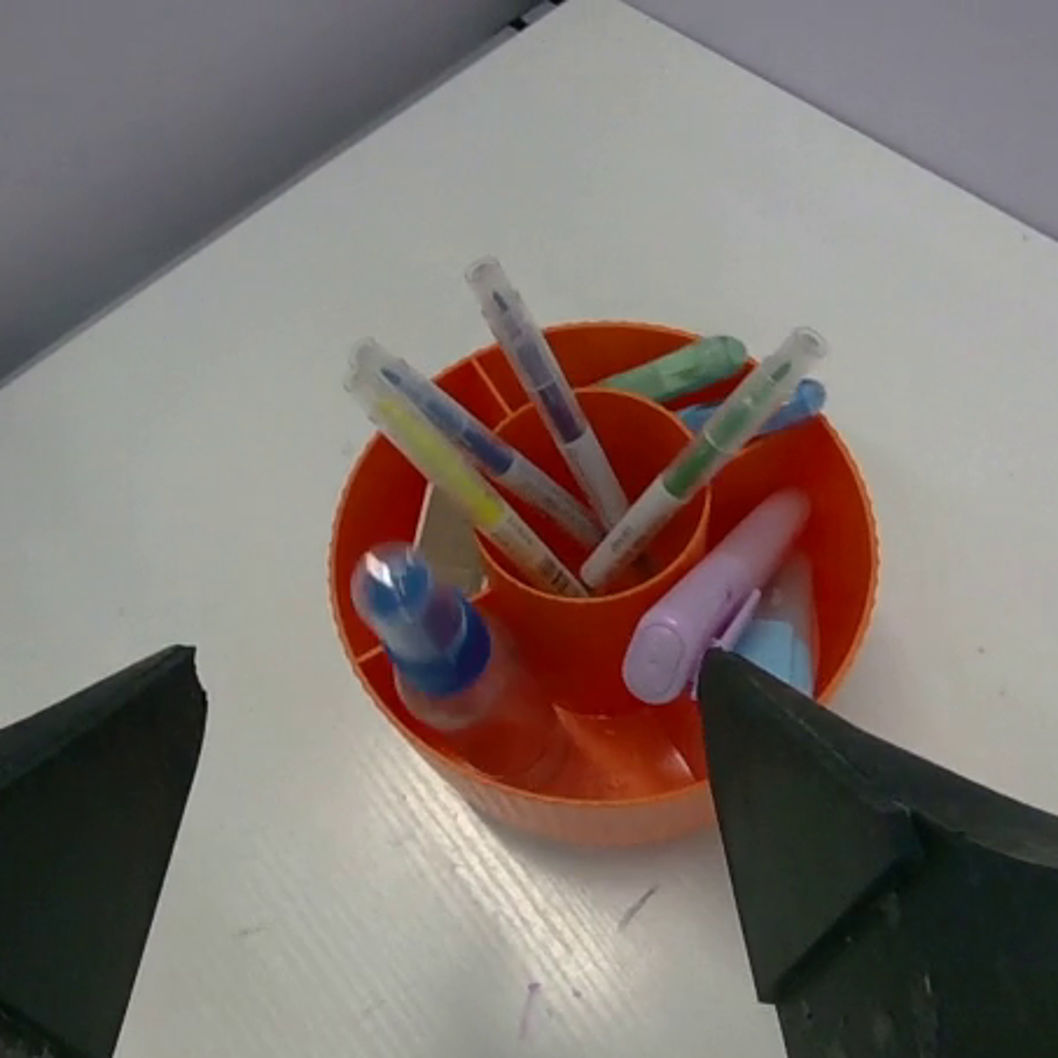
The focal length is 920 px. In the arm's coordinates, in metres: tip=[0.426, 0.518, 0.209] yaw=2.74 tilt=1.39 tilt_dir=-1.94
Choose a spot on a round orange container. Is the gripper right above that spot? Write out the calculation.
Round orange container: pixel (585, 806)
Going straight down, the gripper lands at: (519, 811)
Gap right in the picture ≈ 0.017 m
Gap up in the picture ≈ -0.002 m
Picture right, in the arm's axes = (cos(yaw), sin(yaw)) = (cos(2.74), sin(2.74)) = (-0.920, 0.391)
Picture up, in the arm's axes = (-sin(yaw), cos(yaw)) = (-0.391, -0.920)
Move = gap right * picture right + gap up * picture up = 0.017 * (-0.920, 0.391) + (-0.002) * (-0.391, -0.920) = (-0.015, 0.008) m
Goal = tip + move = (0.426, 0.518) + (-0.015, 0.008) = (0.411, 0.526) m
Distance to move = sqrt((-0.015)^2 + 0.008^2) = 0.017 m
Lined up (within 0.02 m)? 0.017 < 0.02, so yes
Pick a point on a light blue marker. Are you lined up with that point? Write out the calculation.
Light blue marker: pixel (785, 636)
Going straight down, the gripper lands at: (519, 811)
Gap right in the picture ≈ 0.068 m
Gap up in the picture ≈ 0.037 m
Picture right, in the arm's axes = (cos(yaw), sin(yaw)) = (cos(2.74), sin(2.74)) = (-0.920, 0.391)
Picture up, in the arm's axes = (-sin(yaw), cos(yaw)) = (-0.391, -0.920)
Move = gap right * picture right + gap up * picture up = 0.068 * (-0.920, 0.391) + 0.037 * (-0.391, -0.920) = (-0.077, -0.007) m
Goal = tip + move = (0.426, 0.518) + (-0.077, -0.007) = (0.349, 0.511) m
Distance to move = sqrt((-0.077)^2 + (-0.007)^2) = 0.077 m
Lined up (within 0.02 m)? 0.077 >= 0.02, so no
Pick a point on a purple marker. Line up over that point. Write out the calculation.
Purple marker: pixel (715, 596)
Going straight down, the gripper lands at: (519, 811)
Gap right in the picture ≈ 0.050 m
Gap up in the picture ≈ 0.039 m
Picture right, in the arm's axes = (cos(yaw), sin(yaw)) = (cos(2.74), sin(2.74)) = (-0.920, 0.391)
Picture up, in the arm's axes = (-sin(yaw), cos(yaw)) = (-0.391, -0.920)
Move = gap right * picture right + gap up * picture up = 0.050 * (-0.920, 0.391) + 0.039 * (-0.391, -0.920) = (-0.061, -0.016) m
Goal = tip + move = (0.426, 0.518) + (-0.061, -0.016) = (0.365, 0.502) m
Distance to move = sqrt((-0.061)^2 + (-0.016)^2) = 0.063 m
Lined up before the move (within 0.02 m)? 0.063 >= 0.02, so no
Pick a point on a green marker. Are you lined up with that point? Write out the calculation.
Green marker: pixel (673, 370)
Going straight down, the gripper lands at: (519, 811)
Gap right in the picture ≈ 0.048 m
Gap up in the picture ≈ 0.115 m
Picture right, in the arm's axes = (cos(yaw), sin(yaw)) = (cos(2.74), sin(2.74)) = (-0.920, 0.391)
Picture up, in the arm's axes = (-sin(yaw), cos(yaw)) = (-0.391, -0.920)
Move = gap right * picture right + gap up * picture up = 0.048 * (-0.920, 0.391) + 0.115 * (-0.391, -0.920) = (-0.089, -0.087) m
Goal = tip + move = (0.426, 0.518) + (-0.089, -0.087) = (0.337, 0.431) m
Distance to move = sqrt((-0.089)^2 + (-0.087)^2) = 0.124 m
Lined up (within 0.02 m)? 0.124 >= 0.02, so no
